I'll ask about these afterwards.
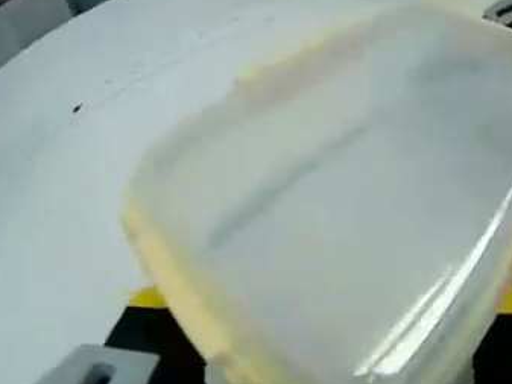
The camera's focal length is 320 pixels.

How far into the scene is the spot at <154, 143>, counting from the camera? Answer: About 22.8 cm.
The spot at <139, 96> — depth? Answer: About 28.0 cm.
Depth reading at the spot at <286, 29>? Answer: About 30.7 cm.
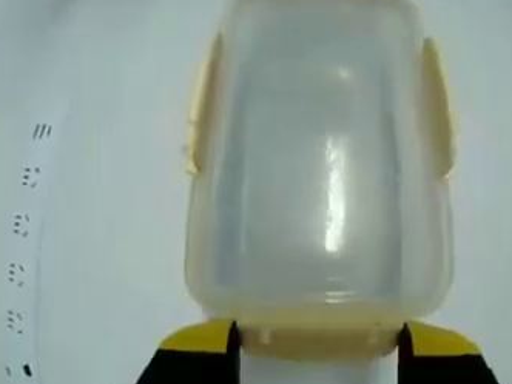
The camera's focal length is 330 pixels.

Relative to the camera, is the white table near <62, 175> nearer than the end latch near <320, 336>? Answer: No.
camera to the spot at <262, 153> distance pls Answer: About 18.7 cm.
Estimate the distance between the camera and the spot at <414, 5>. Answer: About 22.6 cm.
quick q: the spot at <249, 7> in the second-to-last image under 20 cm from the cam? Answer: No.
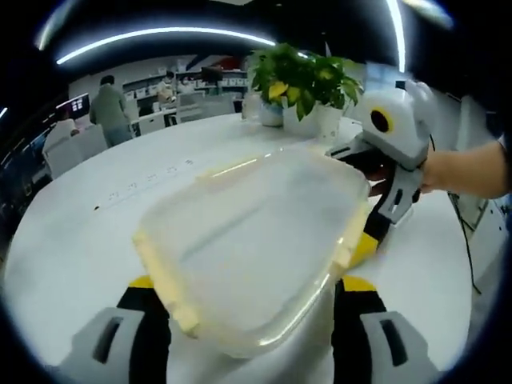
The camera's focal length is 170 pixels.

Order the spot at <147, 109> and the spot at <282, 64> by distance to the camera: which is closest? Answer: The spot at <282, 64>.
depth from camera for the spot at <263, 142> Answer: About 45.1 cm.
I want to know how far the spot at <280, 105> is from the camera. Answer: About 51.2 cm.
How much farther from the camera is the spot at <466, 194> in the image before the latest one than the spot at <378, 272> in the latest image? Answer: 5.5 cm.
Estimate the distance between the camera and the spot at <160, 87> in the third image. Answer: About 314.3 cm.
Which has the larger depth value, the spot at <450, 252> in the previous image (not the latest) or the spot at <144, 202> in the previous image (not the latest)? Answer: The spot at <144, 202> in the previous image (not the latest).
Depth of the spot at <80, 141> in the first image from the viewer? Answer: About 25.8 cm.
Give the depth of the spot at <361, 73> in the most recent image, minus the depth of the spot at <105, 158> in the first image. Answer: 263.9 cm.
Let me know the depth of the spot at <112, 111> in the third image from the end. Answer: About 27.5 cm.
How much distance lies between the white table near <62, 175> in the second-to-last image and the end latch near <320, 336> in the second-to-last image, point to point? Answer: About 23.3 cm.
